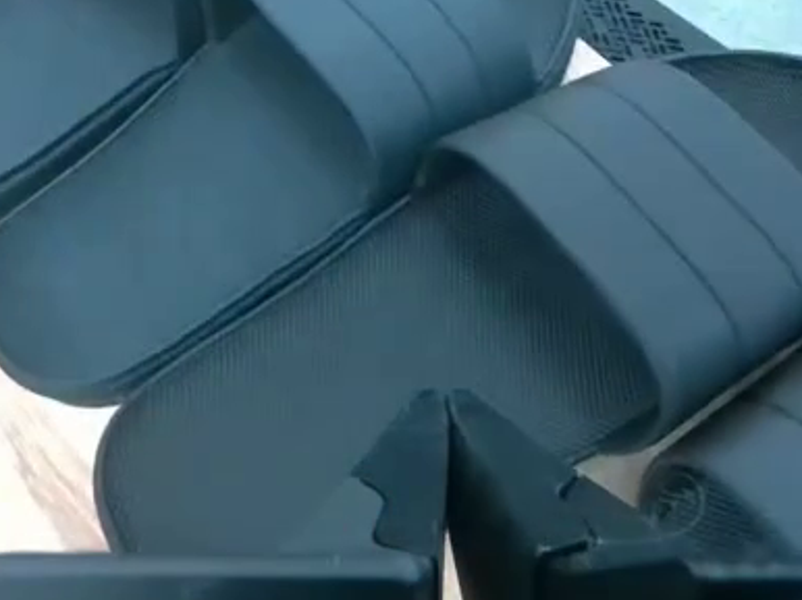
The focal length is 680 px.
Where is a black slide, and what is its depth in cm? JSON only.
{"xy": [655, 221], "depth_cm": 16.5}
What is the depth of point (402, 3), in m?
0.190
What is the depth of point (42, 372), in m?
0.193
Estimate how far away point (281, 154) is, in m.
0.207
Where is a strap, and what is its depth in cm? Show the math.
Pixel: (697, 229)
Endpoints: (584, 80), (747, 369)
Size in the image = √((747 - 584)² + (369 - 80)²) = 332 px
Actual size ≈ 8.6 cm
Depth = focal length · actual size / size in the image = 680 · 8.6 / 332 = 17.6 cm
